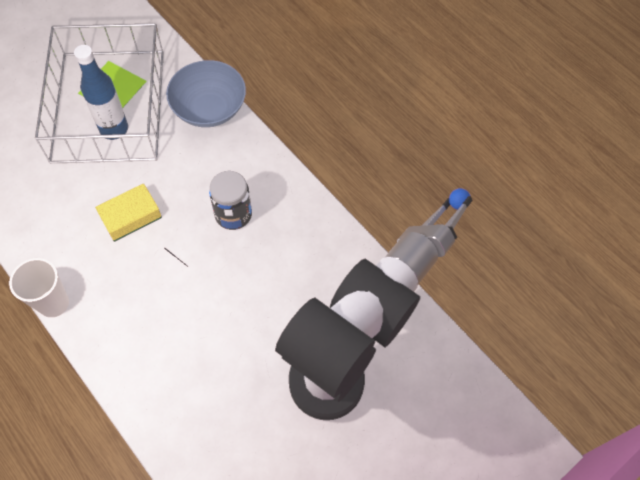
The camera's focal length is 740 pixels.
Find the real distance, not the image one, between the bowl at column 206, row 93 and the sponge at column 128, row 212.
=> The sponge at column 128, row 212 lies at a distance from the bowl at column 206, row 93 of about 1.1 feet.
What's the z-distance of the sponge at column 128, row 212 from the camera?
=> The sponge at column 128, row 212 has a depth from the camera of 4.5 feet.
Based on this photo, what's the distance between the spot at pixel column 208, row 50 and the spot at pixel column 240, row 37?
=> The direct distance between the spot at pixel column 208, row 50 and the spot at pixel column 240, row 37 works out to 0.4 feet.
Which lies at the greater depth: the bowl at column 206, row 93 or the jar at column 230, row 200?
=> In terms of distance to the camera, between the bowl at column 206, row 93 and the jar at column 230, row 200 the larger belongs to the bowl.
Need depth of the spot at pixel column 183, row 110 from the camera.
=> From the lens, the spot at pixel column 183, row 110 is about 4.9 feet away.
